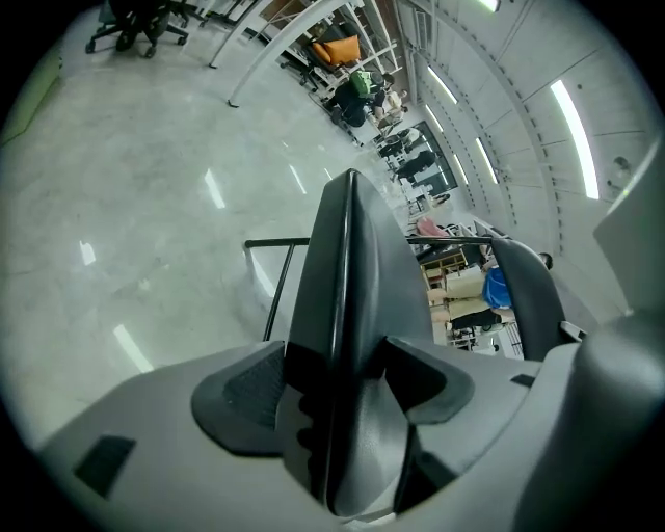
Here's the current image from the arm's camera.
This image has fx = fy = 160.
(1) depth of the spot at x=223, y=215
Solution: Approximately 41.7cm.
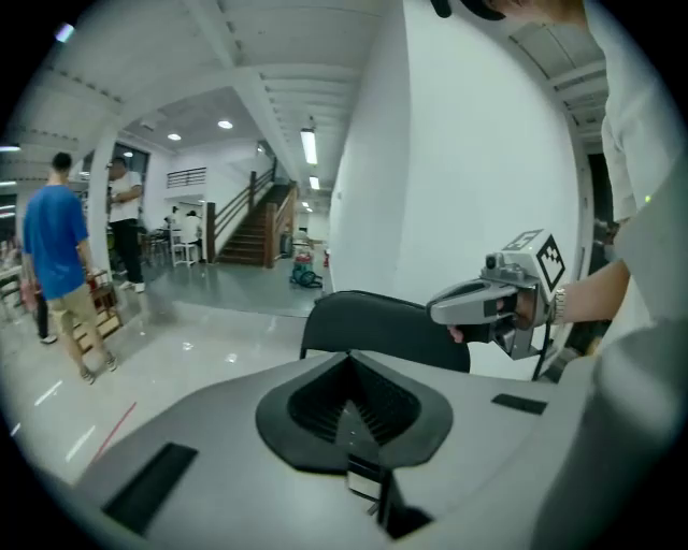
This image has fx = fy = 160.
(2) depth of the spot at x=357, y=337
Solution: Approximately 39.4cm.
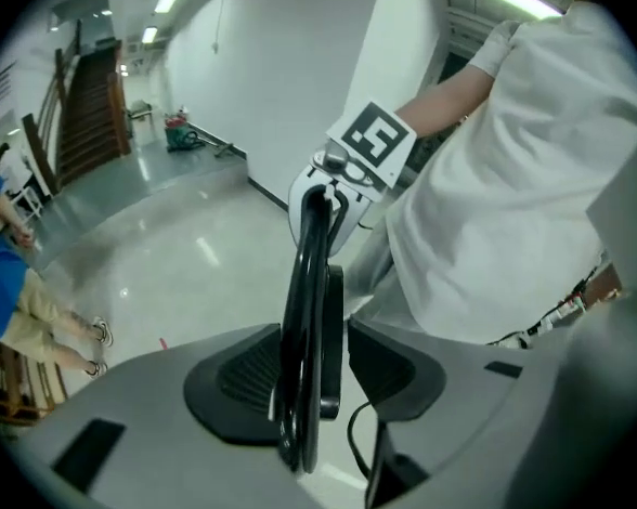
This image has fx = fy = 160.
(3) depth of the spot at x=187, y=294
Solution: Approximately 95.0cm.
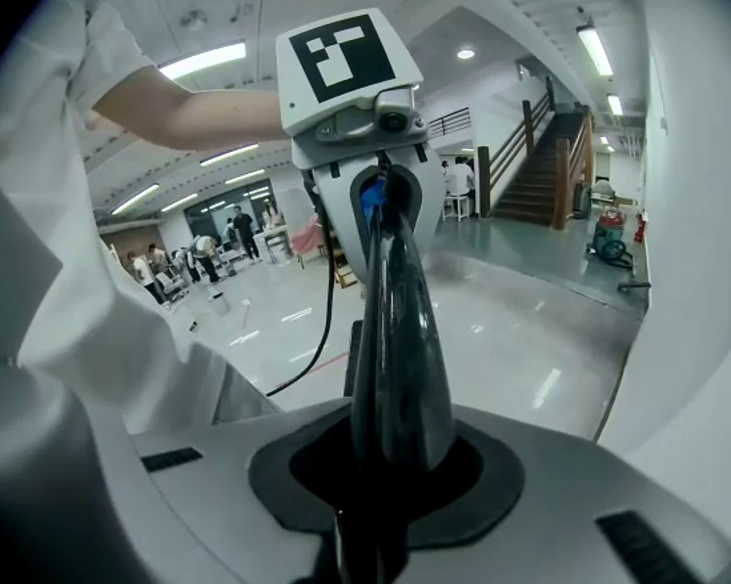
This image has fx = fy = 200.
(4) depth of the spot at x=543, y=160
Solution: Approximately 275.4cm.
